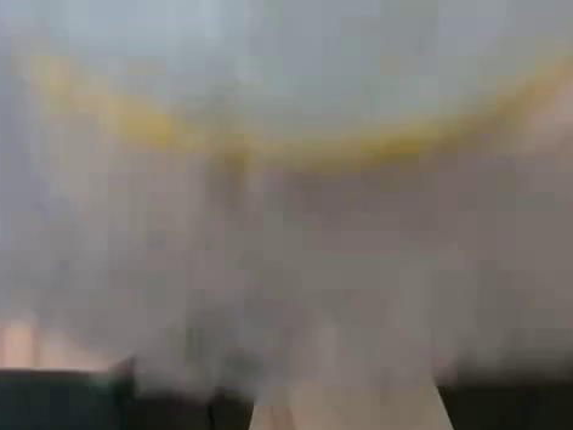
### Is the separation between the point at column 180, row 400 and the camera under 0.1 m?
yes

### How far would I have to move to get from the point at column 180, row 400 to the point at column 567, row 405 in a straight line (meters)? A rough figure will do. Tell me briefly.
It comes to 0.05 m.

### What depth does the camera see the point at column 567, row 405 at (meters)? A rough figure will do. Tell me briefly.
About 0.05 m.

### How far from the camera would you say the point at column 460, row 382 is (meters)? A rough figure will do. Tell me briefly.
Around 0.08 m.

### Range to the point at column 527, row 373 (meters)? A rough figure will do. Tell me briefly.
The point at column 527, row 373 sits about 0.06 m away.

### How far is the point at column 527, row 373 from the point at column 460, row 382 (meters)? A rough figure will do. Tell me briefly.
Estimated: 0.02 m.

